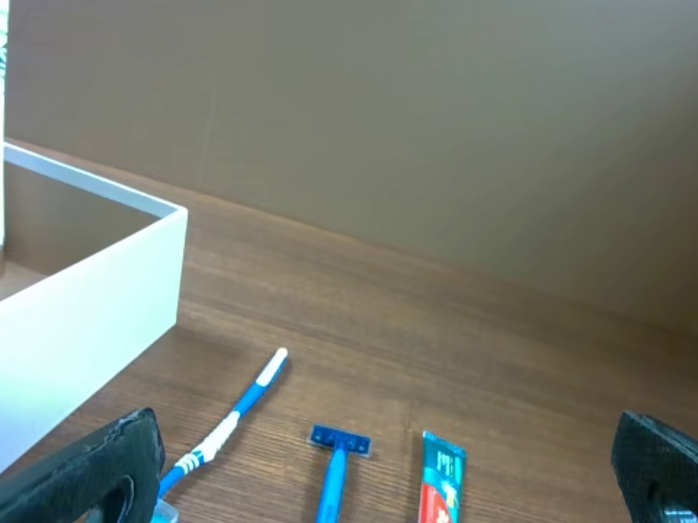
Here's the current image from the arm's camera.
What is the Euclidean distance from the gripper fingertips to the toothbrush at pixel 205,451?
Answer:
0.226m
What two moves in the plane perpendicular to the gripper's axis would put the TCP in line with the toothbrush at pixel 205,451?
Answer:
left: 0.114m, down: 0.145m
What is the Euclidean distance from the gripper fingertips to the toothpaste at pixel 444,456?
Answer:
0.255m
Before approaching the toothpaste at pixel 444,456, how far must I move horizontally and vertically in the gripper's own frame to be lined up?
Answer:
right: 0.030m, down: 0.189m
